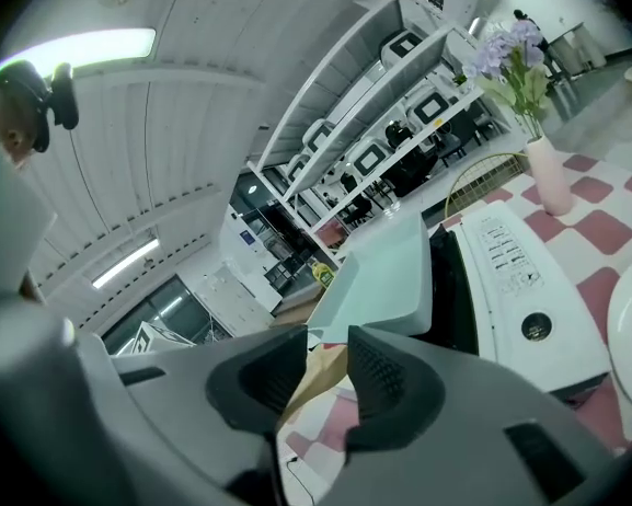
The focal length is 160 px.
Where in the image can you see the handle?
(311,377)

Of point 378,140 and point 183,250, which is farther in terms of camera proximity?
point 183,250

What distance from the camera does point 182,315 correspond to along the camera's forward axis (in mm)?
3062

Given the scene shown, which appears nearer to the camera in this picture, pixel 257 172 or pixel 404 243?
pixel 404 243

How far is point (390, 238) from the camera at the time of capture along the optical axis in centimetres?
26.5

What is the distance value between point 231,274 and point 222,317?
1.030 meters

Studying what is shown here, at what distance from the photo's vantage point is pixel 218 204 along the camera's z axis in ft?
10.189

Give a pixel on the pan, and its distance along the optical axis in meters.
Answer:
(391, 272), 0.218 meters

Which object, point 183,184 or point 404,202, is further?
point 183,184

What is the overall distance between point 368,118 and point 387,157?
46.1 cm

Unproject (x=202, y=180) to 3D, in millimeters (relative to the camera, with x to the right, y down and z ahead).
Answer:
(-1897, -1177, 2312)

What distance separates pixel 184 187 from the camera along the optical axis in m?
2.133

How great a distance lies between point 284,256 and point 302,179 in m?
3.936

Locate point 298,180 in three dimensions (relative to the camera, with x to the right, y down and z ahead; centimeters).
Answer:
(-16.1, -64.4, 138.5)

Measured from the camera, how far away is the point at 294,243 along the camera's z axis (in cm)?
558.5

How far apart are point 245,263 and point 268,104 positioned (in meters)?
3.649

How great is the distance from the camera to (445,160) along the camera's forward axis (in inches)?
51.69

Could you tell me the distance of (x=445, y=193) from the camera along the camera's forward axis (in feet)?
2.820

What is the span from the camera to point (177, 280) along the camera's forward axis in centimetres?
328.8
